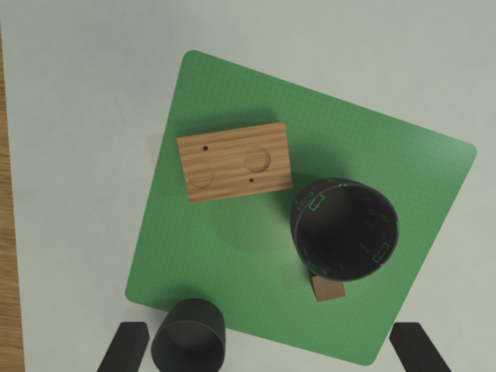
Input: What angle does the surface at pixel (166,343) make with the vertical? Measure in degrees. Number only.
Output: 7
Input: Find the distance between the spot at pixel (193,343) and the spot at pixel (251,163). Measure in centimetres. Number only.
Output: 34.9
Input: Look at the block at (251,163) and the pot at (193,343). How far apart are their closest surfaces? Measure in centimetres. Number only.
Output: 18.1
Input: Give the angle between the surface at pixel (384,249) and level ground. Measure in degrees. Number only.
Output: 89
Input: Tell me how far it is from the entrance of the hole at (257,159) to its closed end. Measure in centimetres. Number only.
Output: 0.6
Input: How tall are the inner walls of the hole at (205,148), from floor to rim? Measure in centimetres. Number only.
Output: 1.2
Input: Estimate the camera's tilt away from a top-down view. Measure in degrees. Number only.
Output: 12
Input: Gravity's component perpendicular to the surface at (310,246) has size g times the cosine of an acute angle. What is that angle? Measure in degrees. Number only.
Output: 76
